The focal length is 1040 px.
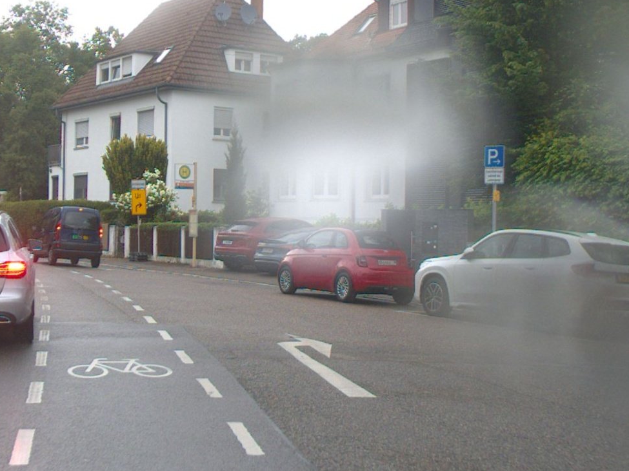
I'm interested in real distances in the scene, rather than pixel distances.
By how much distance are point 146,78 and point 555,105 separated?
28244 millimetres

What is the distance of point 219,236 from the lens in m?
33.1

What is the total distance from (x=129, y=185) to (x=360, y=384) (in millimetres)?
33732

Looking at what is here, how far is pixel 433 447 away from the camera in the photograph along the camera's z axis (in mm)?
6803

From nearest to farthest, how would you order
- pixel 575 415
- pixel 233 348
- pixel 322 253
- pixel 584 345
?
1. pixel 575 415
2. pixel 233 348
3. pixel 584 345
4. pixel 322 253

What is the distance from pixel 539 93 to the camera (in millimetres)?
24224

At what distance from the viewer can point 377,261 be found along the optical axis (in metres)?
21.6

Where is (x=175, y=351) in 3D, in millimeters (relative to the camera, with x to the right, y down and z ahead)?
(-1423, 1130, 10590)

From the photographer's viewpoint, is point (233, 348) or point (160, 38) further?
point (160, 38)

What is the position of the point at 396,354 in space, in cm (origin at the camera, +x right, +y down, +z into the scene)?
(86, 120, 1123)

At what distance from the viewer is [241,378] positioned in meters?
8.89

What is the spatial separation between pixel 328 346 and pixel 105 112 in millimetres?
44800

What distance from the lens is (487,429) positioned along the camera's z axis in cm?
731

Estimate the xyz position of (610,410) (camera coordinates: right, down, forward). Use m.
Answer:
(2.29, 1.29, 8.34)

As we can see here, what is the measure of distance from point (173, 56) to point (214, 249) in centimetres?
1790

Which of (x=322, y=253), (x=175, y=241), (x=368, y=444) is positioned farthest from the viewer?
(x=175, y=241)

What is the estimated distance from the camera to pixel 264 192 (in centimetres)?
4329

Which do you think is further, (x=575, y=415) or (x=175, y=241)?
(x=175, y=241)

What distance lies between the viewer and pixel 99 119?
54888mm

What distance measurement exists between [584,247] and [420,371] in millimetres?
7653

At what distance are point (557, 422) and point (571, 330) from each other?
28.4ft

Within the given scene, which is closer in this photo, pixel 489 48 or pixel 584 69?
pixel 584 69

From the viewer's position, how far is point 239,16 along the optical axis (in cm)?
5335
